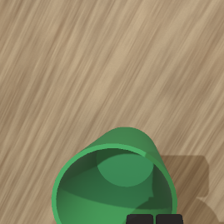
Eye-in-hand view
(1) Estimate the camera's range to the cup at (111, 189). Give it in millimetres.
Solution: 301 millimetres
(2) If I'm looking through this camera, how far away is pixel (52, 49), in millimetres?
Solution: 293 millimetres
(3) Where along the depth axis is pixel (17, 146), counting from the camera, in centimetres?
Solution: 31.6 centimetres
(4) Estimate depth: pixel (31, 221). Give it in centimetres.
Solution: 33.1 centimetres
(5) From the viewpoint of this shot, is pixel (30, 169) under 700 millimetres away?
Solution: yes
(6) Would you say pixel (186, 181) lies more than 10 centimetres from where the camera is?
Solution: yes
